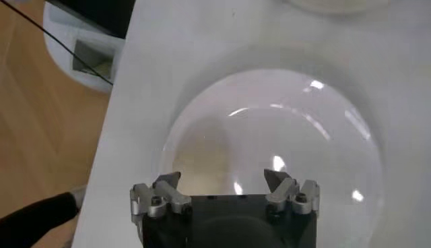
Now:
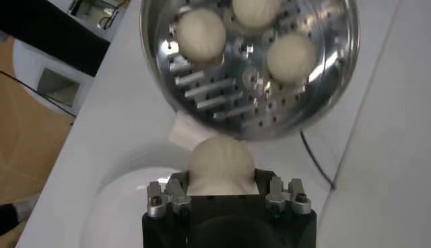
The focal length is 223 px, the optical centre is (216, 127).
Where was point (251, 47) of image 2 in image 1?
out of view
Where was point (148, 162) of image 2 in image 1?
[233, 73]
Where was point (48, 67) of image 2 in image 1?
[80, 38]
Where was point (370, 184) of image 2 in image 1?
out of view
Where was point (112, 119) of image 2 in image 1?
[175, 22]
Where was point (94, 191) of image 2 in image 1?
[167, 124]
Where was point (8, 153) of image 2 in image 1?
[57, 144]
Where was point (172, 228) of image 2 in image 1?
on the gripper
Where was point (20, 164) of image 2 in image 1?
[70, 154]
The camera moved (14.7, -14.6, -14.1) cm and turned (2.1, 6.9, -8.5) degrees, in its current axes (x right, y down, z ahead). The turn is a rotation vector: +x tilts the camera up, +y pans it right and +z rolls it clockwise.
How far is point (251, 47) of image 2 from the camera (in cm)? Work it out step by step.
Same point in image 1: out of view, so can't triangulate
Estimated depth ≈ 36.6 cm
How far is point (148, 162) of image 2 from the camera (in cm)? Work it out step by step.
Same point in image 1: (233, 73)
Lens distortion: small
Without the rotation = (233, 73) rotated by (-2.1, -6.9, 8.5) degrees = (213, 83)
Shift in y = 83 - 162 = -79 px
Pixels from centre = 83 - 127 = -44 px
Depth = (focal length * move down - pixels from centre * move ahead) / shift = (223 * (-14.6) - (-44) * (-14.1)) / (-79) = (-3255.8 - 620.4) / (-79) = -3876.2 / (-79) = 49.1 cm
